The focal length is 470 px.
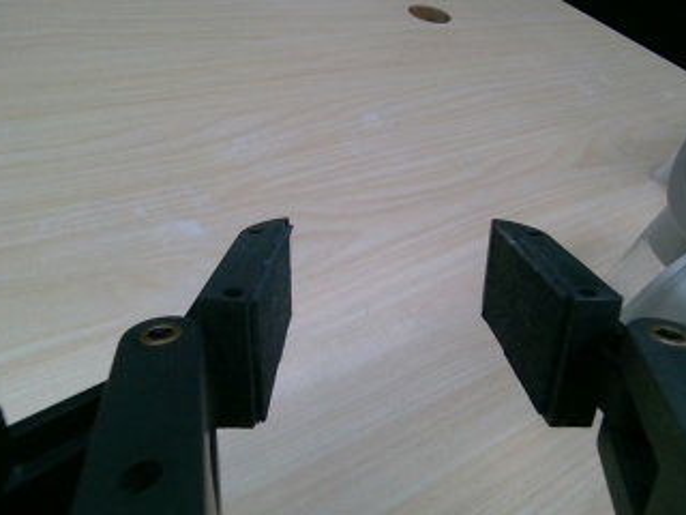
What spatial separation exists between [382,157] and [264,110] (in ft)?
0.311

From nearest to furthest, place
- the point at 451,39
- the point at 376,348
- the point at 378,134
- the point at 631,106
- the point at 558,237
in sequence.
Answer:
the point at 376,348
the point at 558,237
the point at 378,134
the point at 631,106
the point at 451,39

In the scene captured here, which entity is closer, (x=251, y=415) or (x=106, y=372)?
(x=251, y=415)

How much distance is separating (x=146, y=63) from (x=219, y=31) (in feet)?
0.276

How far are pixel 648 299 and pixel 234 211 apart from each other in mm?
207

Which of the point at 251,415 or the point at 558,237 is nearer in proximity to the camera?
the point at 251,415

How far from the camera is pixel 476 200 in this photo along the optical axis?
307 millimetres

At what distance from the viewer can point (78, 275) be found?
227mm

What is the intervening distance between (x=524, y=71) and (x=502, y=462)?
1.284ft

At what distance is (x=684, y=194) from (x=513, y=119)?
0.256m

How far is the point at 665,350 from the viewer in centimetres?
6.7

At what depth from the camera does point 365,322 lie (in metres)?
0.231

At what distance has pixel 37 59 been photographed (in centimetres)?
34.6

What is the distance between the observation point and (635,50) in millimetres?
544

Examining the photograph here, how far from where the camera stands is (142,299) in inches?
8.78

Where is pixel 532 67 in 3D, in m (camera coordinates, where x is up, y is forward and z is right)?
(0.193, 0.464, 0.193)

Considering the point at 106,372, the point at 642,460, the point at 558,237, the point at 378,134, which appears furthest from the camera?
the point at 378,134

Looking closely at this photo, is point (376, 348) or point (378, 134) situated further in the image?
point (378, 134)

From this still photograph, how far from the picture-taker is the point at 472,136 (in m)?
0.359

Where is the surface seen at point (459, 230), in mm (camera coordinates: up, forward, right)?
(17, 285, 72)

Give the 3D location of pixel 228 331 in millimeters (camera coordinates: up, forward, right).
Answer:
(-12, 79, -19)

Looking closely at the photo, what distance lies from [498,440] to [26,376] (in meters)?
0.198

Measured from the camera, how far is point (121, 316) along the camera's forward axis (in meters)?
0.215
